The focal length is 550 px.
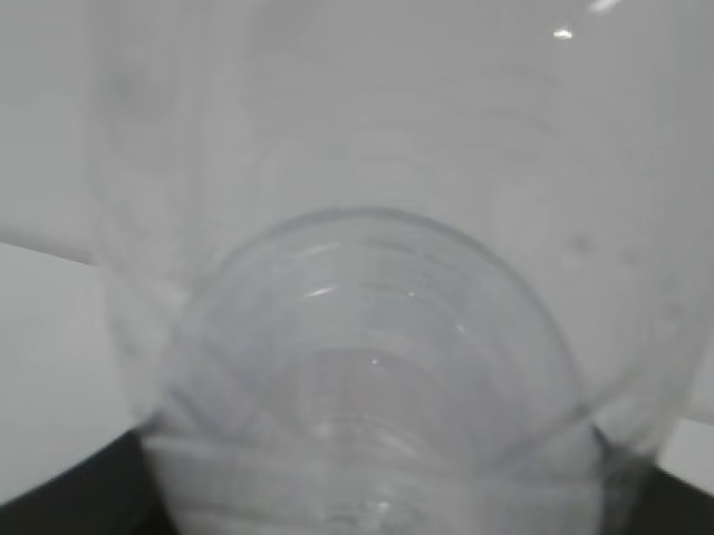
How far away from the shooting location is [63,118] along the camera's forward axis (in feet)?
1.391

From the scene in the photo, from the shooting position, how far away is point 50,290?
1.547 feet

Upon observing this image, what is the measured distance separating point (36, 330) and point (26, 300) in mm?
44

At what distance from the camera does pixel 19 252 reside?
1.695 feet

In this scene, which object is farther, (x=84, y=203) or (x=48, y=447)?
(x=84, y=203)

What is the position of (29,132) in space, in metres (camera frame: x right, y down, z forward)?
(-0.262, -0.092, 0.438)

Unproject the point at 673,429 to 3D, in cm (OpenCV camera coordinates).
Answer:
(23.2, 13.5, 40.8)

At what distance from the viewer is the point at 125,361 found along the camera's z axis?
40.7 centimetres

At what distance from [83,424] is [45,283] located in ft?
0.573

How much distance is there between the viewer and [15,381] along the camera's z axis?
1.248ft

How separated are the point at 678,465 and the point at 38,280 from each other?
0.524 metres

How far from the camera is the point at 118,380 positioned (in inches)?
15.37

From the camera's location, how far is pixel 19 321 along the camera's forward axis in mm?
434

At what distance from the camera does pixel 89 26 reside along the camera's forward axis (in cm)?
37.4

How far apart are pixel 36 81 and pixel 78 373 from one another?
218 millimetres
